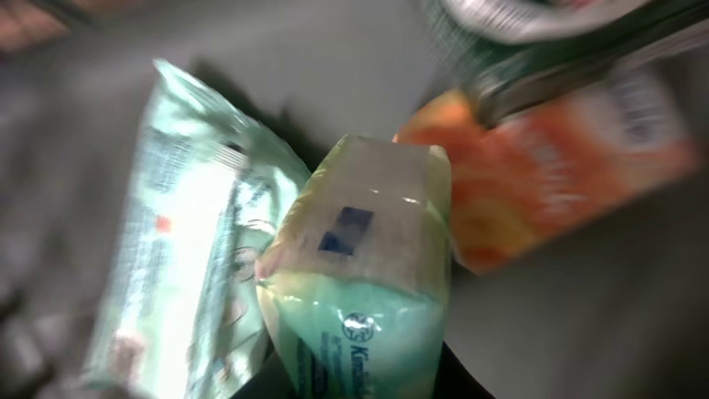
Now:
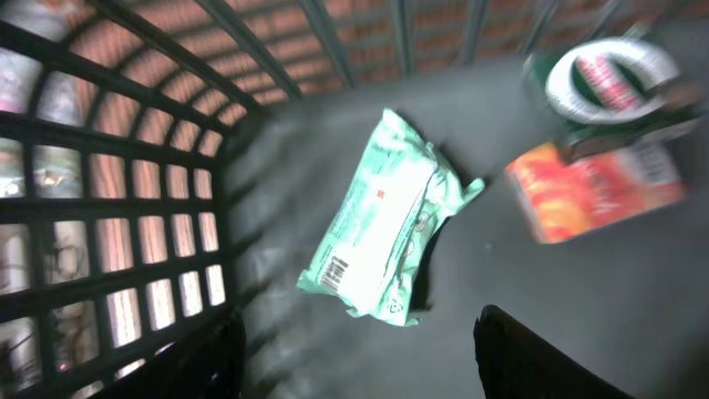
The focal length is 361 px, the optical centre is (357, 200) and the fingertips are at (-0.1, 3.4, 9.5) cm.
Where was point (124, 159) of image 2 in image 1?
out of view
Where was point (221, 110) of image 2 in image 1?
out of view
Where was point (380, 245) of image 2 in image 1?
[182, 316]
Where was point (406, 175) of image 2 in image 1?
[197, 187]
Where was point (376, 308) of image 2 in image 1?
out of view
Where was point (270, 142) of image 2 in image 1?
out of view
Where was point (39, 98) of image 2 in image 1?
out of view
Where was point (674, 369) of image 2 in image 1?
out of view
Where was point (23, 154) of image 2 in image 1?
out of view
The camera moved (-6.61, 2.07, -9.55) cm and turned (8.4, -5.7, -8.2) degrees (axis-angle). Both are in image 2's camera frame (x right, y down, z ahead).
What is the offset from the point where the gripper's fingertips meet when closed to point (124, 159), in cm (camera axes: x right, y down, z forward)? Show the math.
Same point in image 1: out of view, so can't triangulate
Estimated depth ≈ 17.9 cm
Right of the camera ≈ -11.7 cm
Down from the camera ≈ -2.1 cm
Offset = (right, down, depth) − fingertips = (-11.7, -2.1, 17.9) − (-0.1, 3.4, 9.5) = (-11.6, -5.5, 8.4) cm
Between the fingers? no
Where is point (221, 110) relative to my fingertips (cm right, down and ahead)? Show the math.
Same point in image 1: out of view, so can't triangulate
Estimated depth ≈ 22.5 cm
Right of the camera = (x − centre x) × depth / focal length = (221 − 357) × 22.5 / 361 = -8.5 cm
Down from the camera = (y − centre y) × depth / focal length = (110 − 200) × 22.5 / 361 = -5.6 cm
Offset = (right, down, depth) − fingertips = (-8.5, -5.6, 22.5) − (-0.1, 3.4, 9.5) = (-8.4, -9.0, 13.0) cm
Between the fingers? no
